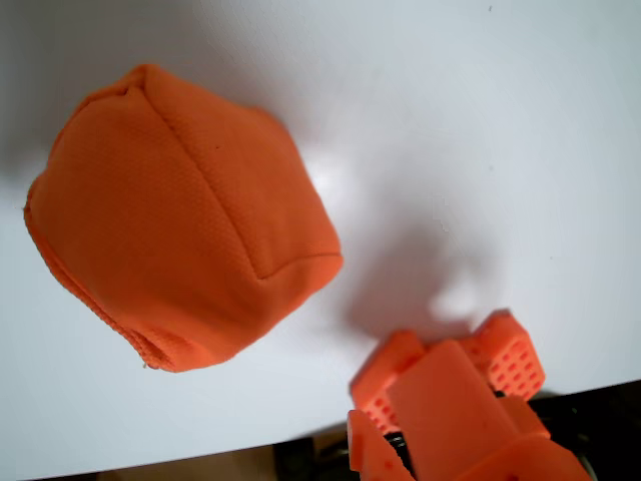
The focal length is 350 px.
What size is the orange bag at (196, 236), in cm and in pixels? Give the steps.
True span ≈ 6.8 cm
Endpoints: (85, 99), (271, 327)
Span in the image = √((271 − 85)² + (327 − 99)²) = 294 px
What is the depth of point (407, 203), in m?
0.139
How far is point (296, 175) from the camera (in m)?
0.102
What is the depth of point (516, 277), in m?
0.168
